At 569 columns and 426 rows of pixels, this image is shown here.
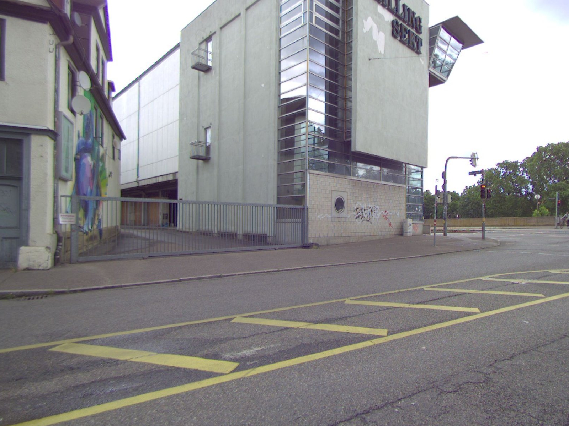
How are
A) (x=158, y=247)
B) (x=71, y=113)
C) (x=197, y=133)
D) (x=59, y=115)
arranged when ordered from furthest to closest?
(x=197, y=133) > (x=158, y=247) > (x=71, y=113) > (x=59, y=115)

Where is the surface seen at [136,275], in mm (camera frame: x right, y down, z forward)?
(-3688, 1513, 9063)

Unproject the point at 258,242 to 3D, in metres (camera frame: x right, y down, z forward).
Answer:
(-1.31, 1.45, 17.94)

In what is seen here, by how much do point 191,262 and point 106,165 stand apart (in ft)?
39.4

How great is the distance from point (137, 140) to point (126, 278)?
34513 mm

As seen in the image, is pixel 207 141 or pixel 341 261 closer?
pixel 341 261

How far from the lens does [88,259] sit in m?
11.3

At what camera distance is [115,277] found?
8788mm

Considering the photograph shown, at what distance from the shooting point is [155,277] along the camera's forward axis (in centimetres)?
902

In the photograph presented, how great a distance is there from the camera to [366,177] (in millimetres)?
20847

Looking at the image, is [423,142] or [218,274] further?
[423,142]

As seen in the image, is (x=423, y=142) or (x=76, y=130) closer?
(x=76, y=130)

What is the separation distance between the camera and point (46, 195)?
10130 mm

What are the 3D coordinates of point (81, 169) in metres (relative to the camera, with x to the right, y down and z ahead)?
(-7.93, -1.65, 14.34)

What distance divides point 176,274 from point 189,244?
7.29 metres

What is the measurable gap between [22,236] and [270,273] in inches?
261

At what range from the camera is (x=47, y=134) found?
10.1 metres

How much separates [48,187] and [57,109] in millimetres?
2263

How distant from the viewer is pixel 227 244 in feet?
55.9

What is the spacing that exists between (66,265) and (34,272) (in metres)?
1.29

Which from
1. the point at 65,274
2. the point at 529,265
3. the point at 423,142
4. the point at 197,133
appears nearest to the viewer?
the point at 65,274

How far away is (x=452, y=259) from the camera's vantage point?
36.8 ft

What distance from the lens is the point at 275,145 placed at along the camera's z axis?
19.3 metres
